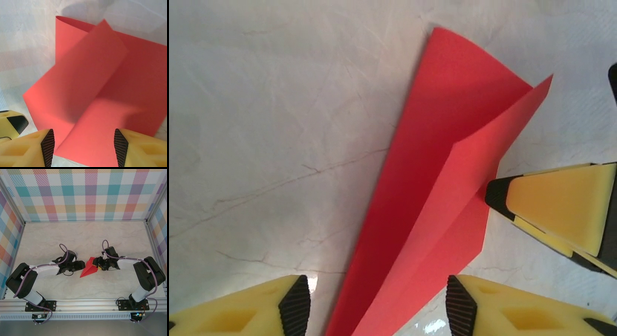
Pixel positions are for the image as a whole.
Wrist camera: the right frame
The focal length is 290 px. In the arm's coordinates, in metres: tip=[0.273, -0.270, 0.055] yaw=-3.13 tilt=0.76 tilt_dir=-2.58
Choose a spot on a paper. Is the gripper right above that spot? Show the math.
Paper: at (428, 216)
Going straight down, the gripper lands at: (319, 258)
Offset right in the image ~ 0.042 m
Offset up in the image ~ 0.016 m
Image right, in the arm's axes = (cos(yaw), sin(yaw)) = (cos(-3.13), sin(-3.13)) = (-1.000, -0.012)
Image up, in the arm's axes = (-sin(yaw), cos(yaw)) = (0.012, -1.000)
Move = offset right * image right + offset up * image up = 0.042 * (-1.000, -0.012) + 0.016 * (0.012, -1.000) = (-0.042, -0.017) m
Target = tip + move = (0.273, -0.270) + (-0.042, -0.017) = (0.231, -0.287) m
Length of the move = sqrt((-0.042)**2 + (-0.017)**2) = 0.045 m
Lined up (within 0.02 m)? 0.045 >= 0.02, so no
